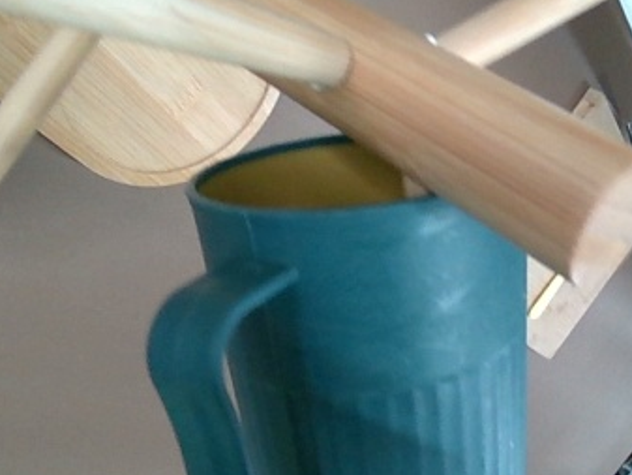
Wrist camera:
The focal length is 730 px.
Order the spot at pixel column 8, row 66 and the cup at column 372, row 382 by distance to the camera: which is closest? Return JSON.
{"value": "cup at column 372, row 382"}
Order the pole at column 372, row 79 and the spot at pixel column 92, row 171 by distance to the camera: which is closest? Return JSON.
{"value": "pole at column 372, row 79"}
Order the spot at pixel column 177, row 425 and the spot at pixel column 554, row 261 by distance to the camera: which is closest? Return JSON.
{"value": "spot at pixel column 554, row 261"}
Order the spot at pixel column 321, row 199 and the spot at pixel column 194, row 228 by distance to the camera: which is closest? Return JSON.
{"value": "spot at pixel column 321, row 199"}
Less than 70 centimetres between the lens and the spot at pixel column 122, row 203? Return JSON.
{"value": true}
